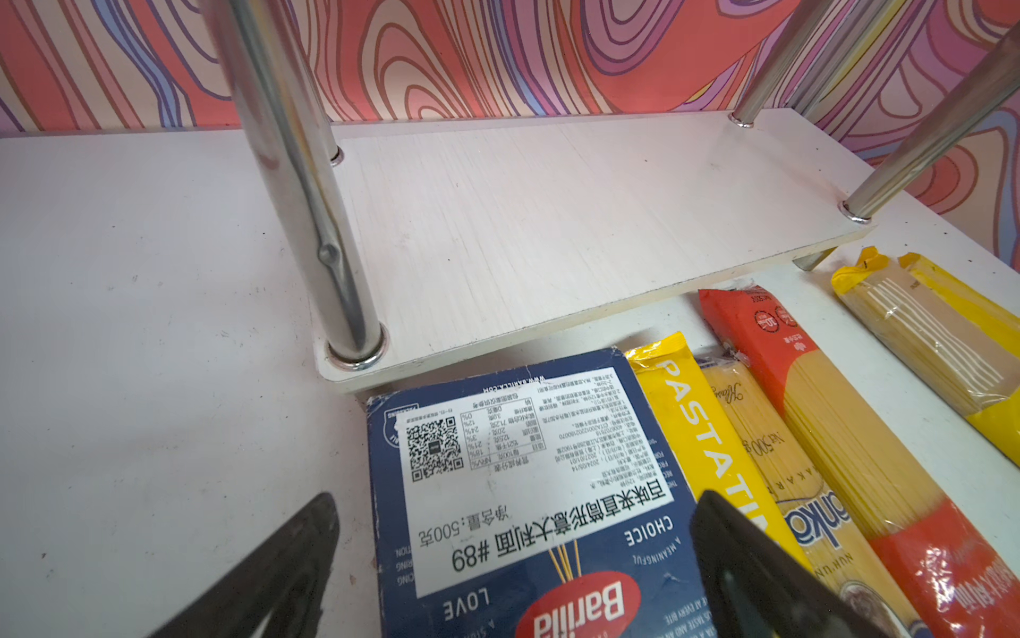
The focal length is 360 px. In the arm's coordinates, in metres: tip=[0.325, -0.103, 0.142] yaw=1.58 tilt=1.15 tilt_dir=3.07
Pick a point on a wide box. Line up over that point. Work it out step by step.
Wide box: at (524, 497)
Where the gripper would land: (487, 548)
Offset right in the image ≈ 0.015 m
Offset up in the image ≈ 0.017 m
Image right, in the arm's axes = (cos(yaw), sin(yaw)) = (cos(1.58), sin(1.58)) = (-0.009, 1.000)
Image up, in the arm's axes = (-sin(yaw), cos(yaw)) = (-1.000, -0.009)
Move = offset right × image right + offset up × image up = 0.015 × (-0.009, 1.000) + 0.017 × (-1.000, -0.009) = (-0.017, 0.015) m
New position = tip + move = (0.325, -0.103) + (-0.017, 0.015) = (0.308, -0.088) m
Distance to move = √((-0.017)² + 0.015²) = 0.023 m
Lined up before the move (within 0.02 m)? 0.023 ≥ 0.02, so no
